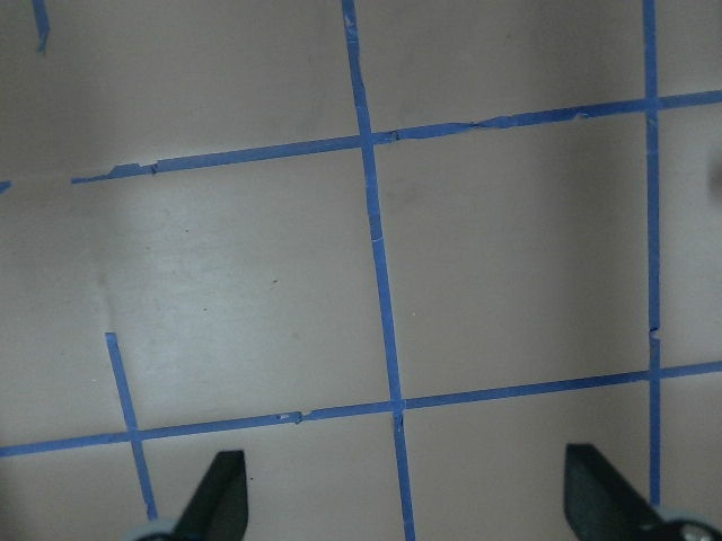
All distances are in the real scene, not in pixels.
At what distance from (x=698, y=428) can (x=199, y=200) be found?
0.506 meters

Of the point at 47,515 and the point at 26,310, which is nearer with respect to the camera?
the point at 26,310

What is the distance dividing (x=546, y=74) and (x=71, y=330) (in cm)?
46.6

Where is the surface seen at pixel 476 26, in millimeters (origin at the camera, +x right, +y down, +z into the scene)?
(91, -196, 421)

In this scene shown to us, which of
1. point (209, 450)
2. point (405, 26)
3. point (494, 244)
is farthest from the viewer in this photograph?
point (209, 450)

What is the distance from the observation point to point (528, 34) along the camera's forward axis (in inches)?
16.62

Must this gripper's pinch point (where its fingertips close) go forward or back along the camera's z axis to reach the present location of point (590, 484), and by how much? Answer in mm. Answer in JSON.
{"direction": "back", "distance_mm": 32}

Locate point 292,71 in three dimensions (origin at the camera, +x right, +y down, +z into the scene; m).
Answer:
(-0.057, -0.162, 0.426)

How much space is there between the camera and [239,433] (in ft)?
1.613

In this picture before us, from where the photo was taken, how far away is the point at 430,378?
48.2 cm

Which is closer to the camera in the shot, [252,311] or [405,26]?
[405,26]

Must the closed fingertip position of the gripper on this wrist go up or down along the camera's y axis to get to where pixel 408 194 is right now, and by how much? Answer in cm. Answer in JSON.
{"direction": "up", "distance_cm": 12.3}

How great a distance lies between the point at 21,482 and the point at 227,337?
0.829 ft

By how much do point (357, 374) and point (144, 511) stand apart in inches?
9.82

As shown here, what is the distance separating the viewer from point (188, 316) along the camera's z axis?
0.468m

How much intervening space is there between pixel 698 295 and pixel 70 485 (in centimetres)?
61.1

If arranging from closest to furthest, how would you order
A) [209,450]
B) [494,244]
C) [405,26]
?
1. [405,26]
2. [494,244]
3. [209,450]

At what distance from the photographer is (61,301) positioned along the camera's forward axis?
46.4 centimetres

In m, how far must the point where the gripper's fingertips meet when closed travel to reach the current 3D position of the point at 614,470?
0.060

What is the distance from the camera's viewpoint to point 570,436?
19.51 inches

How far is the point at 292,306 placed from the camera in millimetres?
467

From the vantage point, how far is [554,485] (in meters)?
0.506

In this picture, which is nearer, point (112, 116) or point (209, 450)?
point (112, 116)

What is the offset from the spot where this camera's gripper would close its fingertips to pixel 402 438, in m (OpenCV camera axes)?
(0.025, 0.101, 0.335)

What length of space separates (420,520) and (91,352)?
0.348m

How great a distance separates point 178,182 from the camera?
44.4cm

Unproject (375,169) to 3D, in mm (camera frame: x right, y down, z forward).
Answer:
(10, -85, 443)
